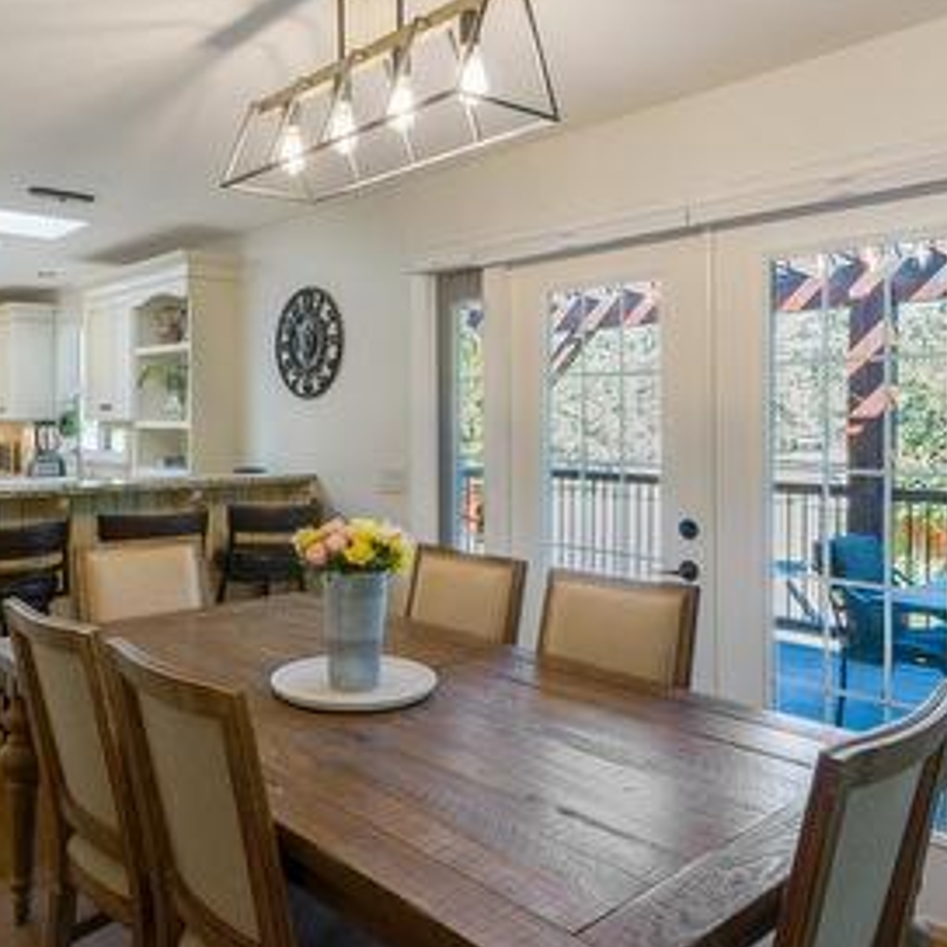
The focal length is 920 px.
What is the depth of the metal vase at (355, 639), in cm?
196.3
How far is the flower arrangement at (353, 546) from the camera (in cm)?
194.2
